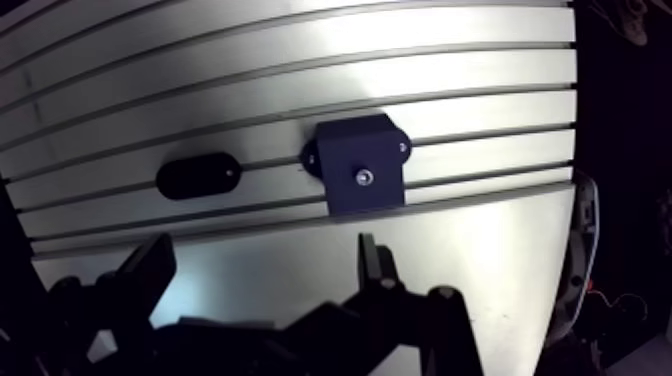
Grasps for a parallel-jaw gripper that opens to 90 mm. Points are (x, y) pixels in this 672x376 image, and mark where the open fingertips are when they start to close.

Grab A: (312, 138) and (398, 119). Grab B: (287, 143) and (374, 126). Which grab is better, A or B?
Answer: A

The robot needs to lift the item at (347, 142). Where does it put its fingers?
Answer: [[314, 170], [406, 159]]

